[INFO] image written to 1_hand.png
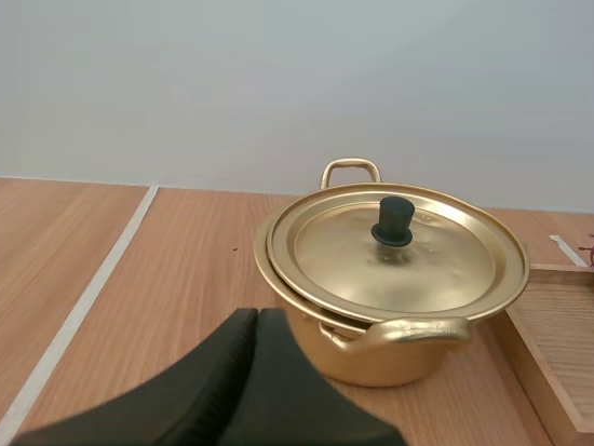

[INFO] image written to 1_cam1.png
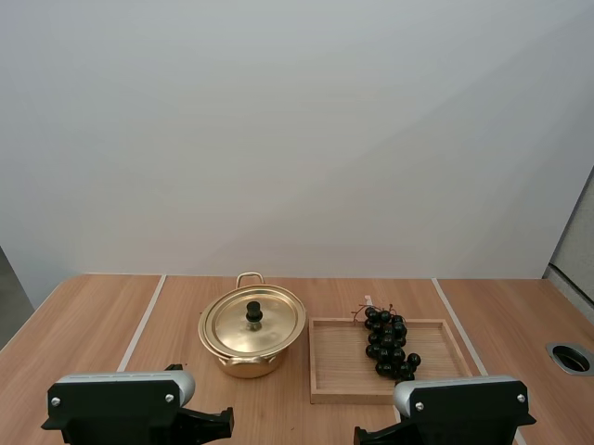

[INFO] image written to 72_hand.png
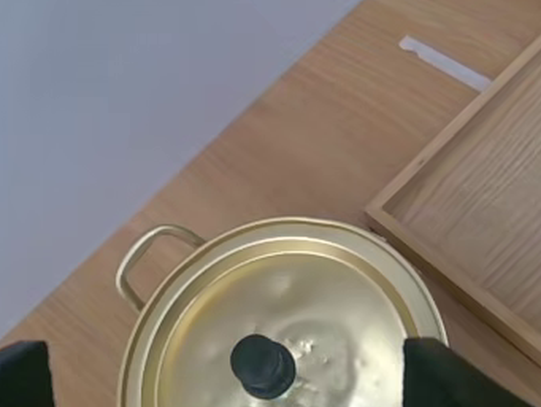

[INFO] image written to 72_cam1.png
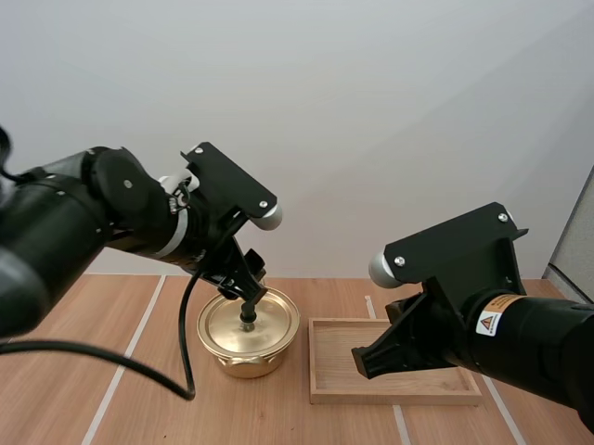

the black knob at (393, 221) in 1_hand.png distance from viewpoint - 26.5 centimetres
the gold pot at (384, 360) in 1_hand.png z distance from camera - 24.0 centimetres
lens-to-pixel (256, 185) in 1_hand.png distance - 48.6 centimetres
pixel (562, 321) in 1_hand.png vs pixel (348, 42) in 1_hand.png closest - pixel (562, 321) in 1_hand.png
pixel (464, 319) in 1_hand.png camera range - 19.9 centimetres
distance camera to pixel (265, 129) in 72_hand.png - 46.7 centimetres
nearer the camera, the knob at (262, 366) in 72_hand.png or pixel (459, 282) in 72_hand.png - the knob at (262, 366) in 72_hand.png
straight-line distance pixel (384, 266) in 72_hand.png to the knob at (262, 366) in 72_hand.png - 7.9 centimetres
